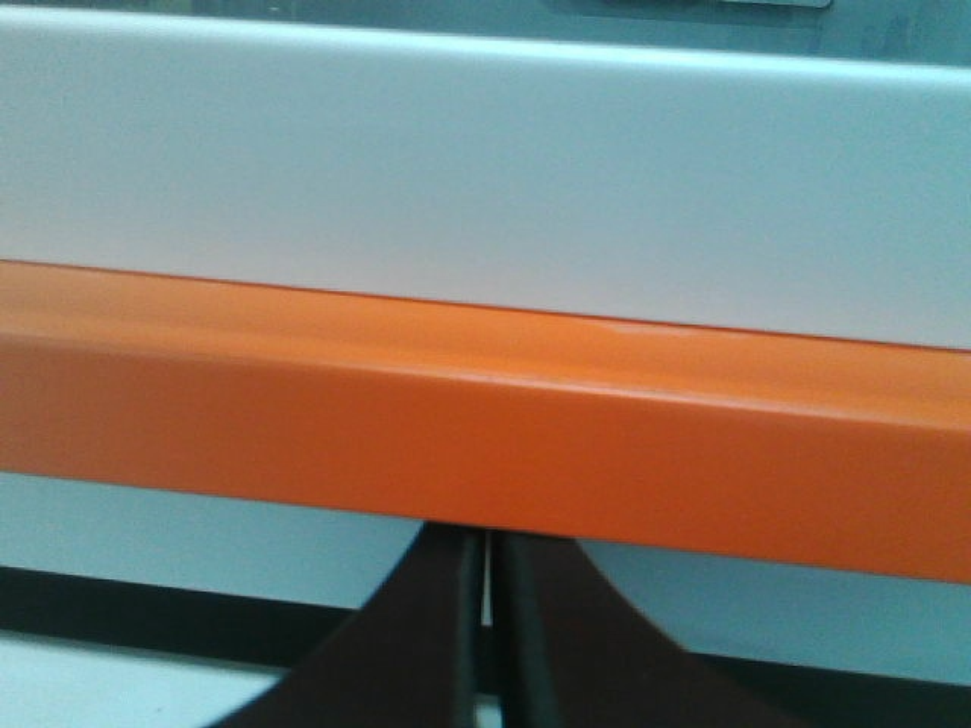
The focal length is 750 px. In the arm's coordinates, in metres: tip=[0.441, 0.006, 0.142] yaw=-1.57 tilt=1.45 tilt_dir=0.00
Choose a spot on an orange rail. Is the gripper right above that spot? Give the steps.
Orange rail: pixel (486, 426)
Going straight down, the gripper lands at: (487, 524)
Gap right in the picture ≈ -0.002 m
Gap up in the picture ≈ -0.006 m (as if seen from straight overhead; perspective puts the point's pixel above the landing spot)
Picture right, in the arm's axes = (cos(yaw), sin(yaw)) = (cos(-1.57), sin(-1.57)) = (0.001, -1.000)
Picture up, in the arm's axes = (-sin(yaw), cos(yaw)) = (1.000, 0.001)
Move = gap right × picture right + gap up × picture up = -0.002 × (0.001, -1.000) + (-0.006) × (1.000, 0.001) = (-0.006, 0.002) m
New position = tip + move = (0.441, 0.006) + (-0.006, 0.002) = (0.435, 0.008) m
Length of the move = √((-0.006)² + 0.002²) = 0.006 m
Lined up (within 0.02 m)? 0.006 < 0.02, so yes
